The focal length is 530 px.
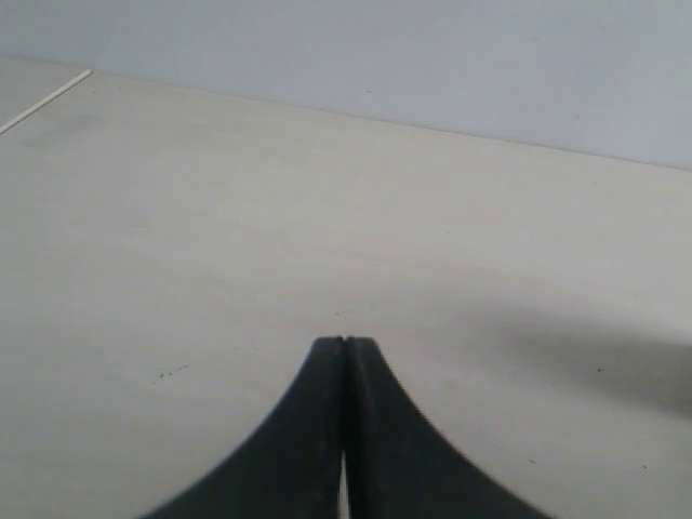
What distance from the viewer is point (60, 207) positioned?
0.444m

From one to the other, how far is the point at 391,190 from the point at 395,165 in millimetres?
51

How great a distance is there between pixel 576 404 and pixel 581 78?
387 millimetres

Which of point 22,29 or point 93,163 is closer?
point 93,163

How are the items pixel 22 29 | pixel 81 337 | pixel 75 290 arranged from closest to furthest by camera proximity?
pixel 81 337 < pixel 75 290 < pixel 22 29

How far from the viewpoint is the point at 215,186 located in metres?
0.494

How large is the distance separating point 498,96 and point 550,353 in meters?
0.342

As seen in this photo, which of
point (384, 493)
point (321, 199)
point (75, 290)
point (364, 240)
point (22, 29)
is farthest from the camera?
point (22, 29)

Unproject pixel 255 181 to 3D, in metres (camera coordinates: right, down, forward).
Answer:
(-0.085, -0.052, 0.509)

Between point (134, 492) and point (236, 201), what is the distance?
10.45 inches

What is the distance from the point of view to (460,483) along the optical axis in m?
0.066

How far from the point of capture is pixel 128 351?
1.085ft

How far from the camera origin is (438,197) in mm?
519

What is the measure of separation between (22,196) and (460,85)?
454mm

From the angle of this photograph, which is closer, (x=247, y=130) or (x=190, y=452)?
(x=190, y=452)

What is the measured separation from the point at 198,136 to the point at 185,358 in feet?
1.004

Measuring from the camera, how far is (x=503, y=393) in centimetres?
33.4

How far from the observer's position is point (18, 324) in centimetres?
33.9

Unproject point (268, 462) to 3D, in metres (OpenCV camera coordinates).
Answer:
(-0.010, 0.029, 0.070)

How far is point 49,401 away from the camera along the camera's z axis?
29.8 cm

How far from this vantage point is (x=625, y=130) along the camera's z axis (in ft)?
1.986

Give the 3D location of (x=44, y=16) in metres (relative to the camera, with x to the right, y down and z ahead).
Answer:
(-0.365, -0.267, 0.655)

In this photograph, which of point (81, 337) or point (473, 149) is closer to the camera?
point (81, 337)
